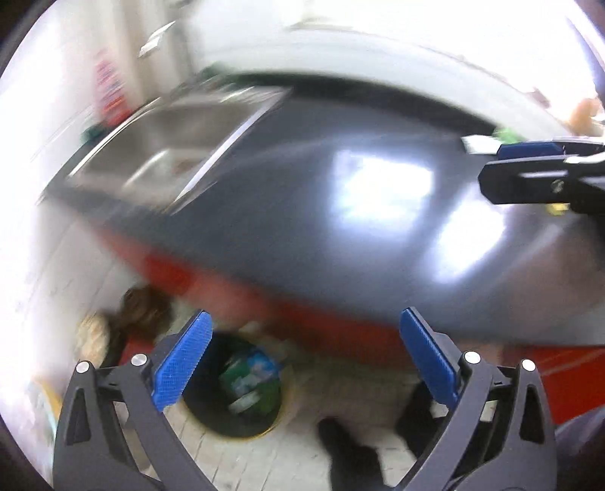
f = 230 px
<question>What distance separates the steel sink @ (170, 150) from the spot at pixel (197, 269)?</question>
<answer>59.2 centimeters</answer>
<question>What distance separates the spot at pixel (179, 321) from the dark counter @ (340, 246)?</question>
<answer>98.2 centimeters</answer>
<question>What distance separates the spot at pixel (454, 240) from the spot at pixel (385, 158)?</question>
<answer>16.1 centimeters</answer>
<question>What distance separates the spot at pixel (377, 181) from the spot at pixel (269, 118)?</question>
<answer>24.6 centimeters</answer>
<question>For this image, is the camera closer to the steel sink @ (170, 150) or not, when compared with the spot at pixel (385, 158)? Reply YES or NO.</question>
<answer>NO</answer>
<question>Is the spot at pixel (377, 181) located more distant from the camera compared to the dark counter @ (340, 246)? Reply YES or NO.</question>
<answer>YES</answer>
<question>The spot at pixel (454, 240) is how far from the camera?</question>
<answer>23.3 centimeters</answer>
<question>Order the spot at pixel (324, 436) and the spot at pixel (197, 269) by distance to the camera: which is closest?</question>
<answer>the spot at pixel (197, 269)</answer>
